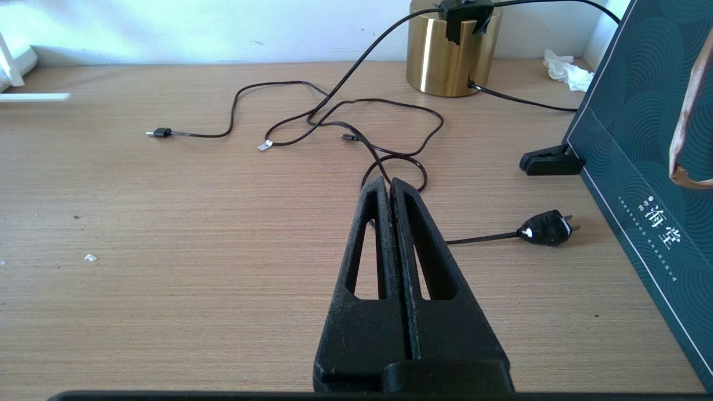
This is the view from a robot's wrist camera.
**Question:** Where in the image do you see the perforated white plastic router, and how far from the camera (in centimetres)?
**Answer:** Not found

**Question:** Point to a black plug, then give the depth in centimetres.
**Answer:** (548,227), 33 centimeters

**Question:** what depth is point (552,322) at
No need to be exact.
**Answer:** 29 centimeters

**Question:** Give the pixel coordinates of a dark patterned bag.
**Answer:** (651,138)

